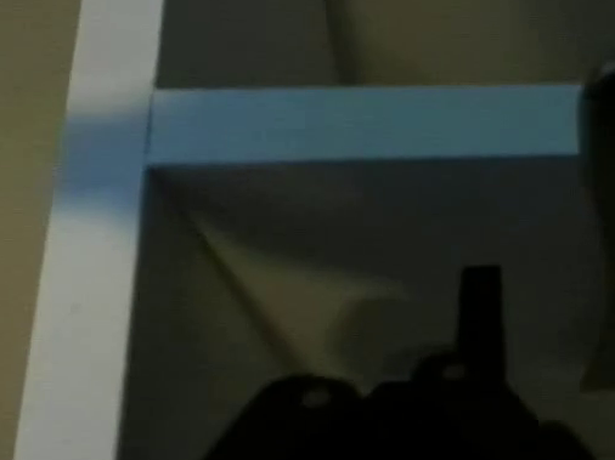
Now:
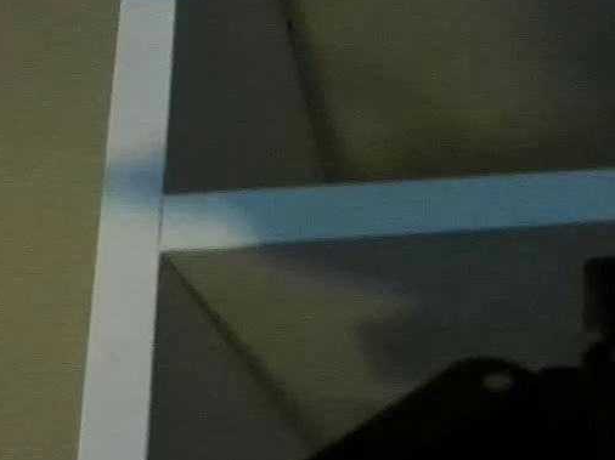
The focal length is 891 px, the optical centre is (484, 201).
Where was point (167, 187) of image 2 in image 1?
[159, 84]
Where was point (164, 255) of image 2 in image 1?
[152, 170]
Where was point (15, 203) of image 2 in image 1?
[3, 145]
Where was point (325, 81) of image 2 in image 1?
[352, 16]
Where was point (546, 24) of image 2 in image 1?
out of view
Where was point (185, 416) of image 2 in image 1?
[169, 400]
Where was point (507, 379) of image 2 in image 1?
on the gripper
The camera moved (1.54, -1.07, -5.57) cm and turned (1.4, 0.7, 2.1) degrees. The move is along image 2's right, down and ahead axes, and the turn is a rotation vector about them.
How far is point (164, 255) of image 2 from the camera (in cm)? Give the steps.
Match in image 1: (152, 170)
Lens distortion: small
With the camera's turn undone = (152, 170) rotated by (-1.4, -0.7, -2.1) degrees = (139, 204)
Shift in y = 204 − 255 = -51 px
Pixels from centre = 204 − 201 = 3 px
Depth = (focal length × move down − pixels from centre × move ahead) / shift = (891 × (-1.07) − 3 × (-5.57)) / (-51) = (-953.37 − (-16.71)) / (-51) = -936.66 / (-51) = 18.4 cm
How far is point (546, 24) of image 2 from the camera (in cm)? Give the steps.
Match in image 1: out of view, so can't triangulate
Estimated depth ≈ 44.0 cm
